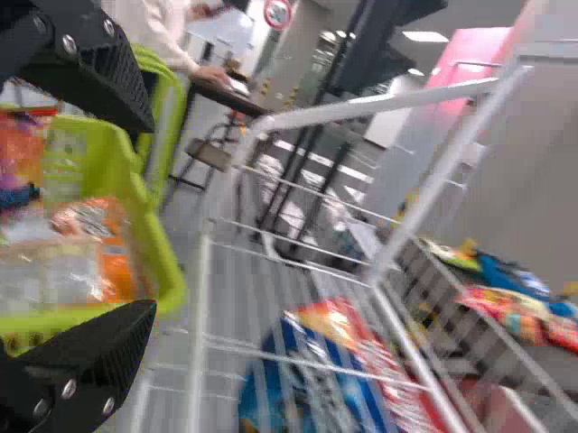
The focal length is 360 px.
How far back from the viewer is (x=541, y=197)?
64.02 inches

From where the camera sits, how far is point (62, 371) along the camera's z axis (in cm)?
10.5

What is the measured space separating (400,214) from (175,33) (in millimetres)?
1659

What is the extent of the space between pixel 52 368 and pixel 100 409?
0.023 metres

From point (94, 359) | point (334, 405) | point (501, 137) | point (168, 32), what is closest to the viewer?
point (94, 359)

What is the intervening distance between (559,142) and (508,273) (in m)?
0.618

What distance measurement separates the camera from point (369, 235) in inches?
85.83

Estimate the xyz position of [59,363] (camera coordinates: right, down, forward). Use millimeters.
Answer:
(-71, 45, 106)

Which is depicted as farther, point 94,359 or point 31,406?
point 94,359

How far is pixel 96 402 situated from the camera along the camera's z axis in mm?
114

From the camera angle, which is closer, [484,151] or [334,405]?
[334,405]

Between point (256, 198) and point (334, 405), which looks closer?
point (334, 405)

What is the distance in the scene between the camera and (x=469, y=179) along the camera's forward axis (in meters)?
1.755

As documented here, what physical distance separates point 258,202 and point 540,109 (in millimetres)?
2206

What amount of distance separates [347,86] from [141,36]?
1190mm

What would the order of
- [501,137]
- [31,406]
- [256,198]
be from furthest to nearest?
[256,198], [501,137], [31,406]

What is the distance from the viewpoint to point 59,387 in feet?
0.320

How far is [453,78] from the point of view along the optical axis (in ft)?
7.053

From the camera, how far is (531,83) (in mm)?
1593

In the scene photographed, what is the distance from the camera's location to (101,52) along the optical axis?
0.123 m

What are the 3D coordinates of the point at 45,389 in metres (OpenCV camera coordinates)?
(-0.066, 0.047, 0.094)

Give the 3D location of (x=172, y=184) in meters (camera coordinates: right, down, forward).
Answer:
(-0.909, -0.226, 2.672)

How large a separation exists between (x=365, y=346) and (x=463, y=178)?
64.11 inches
